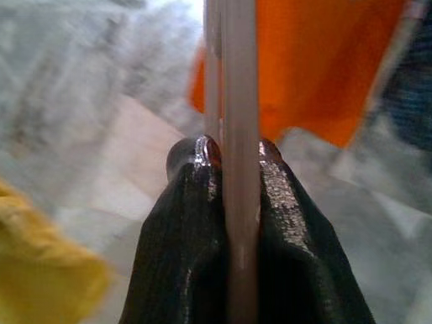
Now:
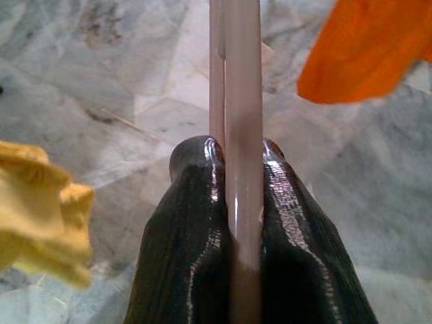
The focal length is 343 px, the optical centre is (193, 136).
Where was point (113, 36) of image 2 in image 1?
[37, 143]
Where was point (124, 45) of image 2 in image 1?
[49, 152]
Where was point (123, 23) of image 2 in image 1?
[49, 128]
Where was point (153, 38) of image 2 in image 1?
[80, 143]
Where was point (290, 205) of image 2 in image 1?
on the gripper
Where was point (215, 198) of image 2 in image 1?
on the gripper
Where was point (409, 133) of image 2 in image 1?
[336, 226]
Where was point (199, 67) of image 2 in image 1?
[127, 172]
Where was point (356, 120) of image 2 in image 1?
hidden
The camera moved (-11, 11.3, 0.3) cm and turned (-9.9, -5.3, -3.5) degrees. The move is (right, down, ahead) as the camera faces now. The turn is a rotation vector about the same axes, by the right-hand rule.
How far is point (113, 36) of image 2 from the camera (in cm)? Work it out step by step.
Match in image 1: (37, 143)
Lens distortion: small
Corrected for the turn = (37, 143) rotated by (9.9, 5.3, 3.5) degrees = (74, 76)
Disparity in y = 76 - 36 = 40 px
Pixels from centre = 76 - 136 = -60 px
Depth = (focal length × move down - pixels from centre × move ahead) / disparity = (343 × 11.3 - (-60) × 0.3) / 40 = (3875.9 - (-18)) / 40 = 3893.9 / 40 = 97.3 cm
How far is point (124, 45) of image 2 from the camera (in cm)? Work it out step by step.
Match in image 1: (49, 152)
Lens distortion: small
Corrected for the turn = (49, 152) rotated by (9.9, 5.3, 3.5) degrees = (85, 85)
Disparity in y = 85 - 45 = 40 px
Pixels from centre = 85 - 136 = -51 px
Depth = (focal length × move down - pixels from centre × move ahead) / disparity = (343 × 11.3 - (-51) × 0.3) / 40 = (3875.9 - (-15.3)) / 40 = 3891.2 / 40 = 97.3 cm
